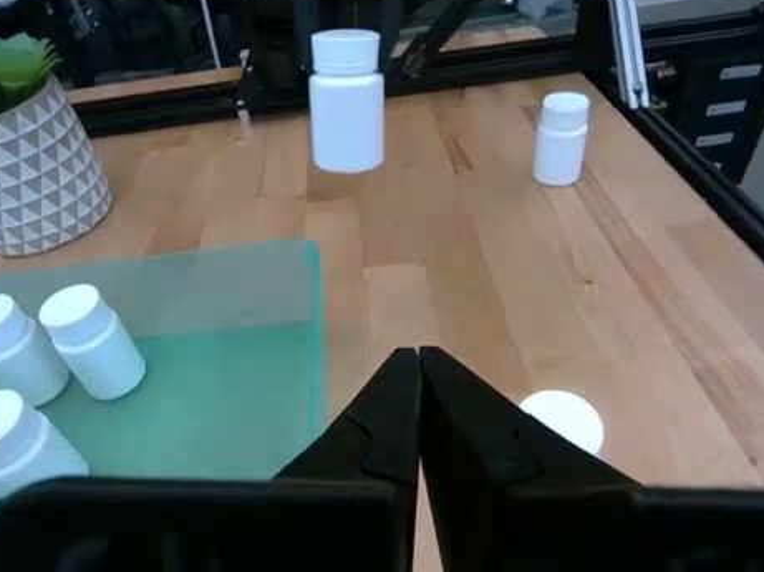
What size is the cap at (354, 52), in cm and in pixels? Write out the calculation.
Actual size ≈ 3.3 cm
Edges: (314, 52), (378, 52)
Size in pixels = 378 − 314 = 64 px
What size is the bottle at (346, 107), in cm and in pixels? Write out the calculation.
Actual size ≈ 7.3 cm
Edges: (346, 30), (346, 173)
Size in pixels = 173 − 30 = 143 px
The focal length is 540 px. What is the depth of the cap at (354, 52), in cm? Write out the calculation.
Depth = focal length × actual size ÷ size in pixels = 540 × 3.3 ÷ 64 = 27.8 cm
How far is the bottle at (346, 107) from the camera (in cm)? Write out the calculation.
Depth = focal length × actual size ÷ size in pixels = 540 × 7.3 ÷ 143 = 27.6 cm
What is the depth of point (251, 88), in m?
0.636
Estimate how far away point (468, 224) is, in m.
0.444
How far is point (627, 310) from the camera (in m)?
0.356
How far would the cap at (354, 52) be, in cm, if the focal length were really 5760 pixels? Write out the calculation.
Depth = focal length × actual size ÷ size in pixels = 5760 × 3.3 ÷ 64 = 297.0 cm
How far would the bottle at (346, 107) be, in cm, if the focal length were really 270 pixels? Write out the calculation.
Depth = focal length × actual size ÷ size in pixels = 270 × 7.3 ÷ 143 = 13.8 cm
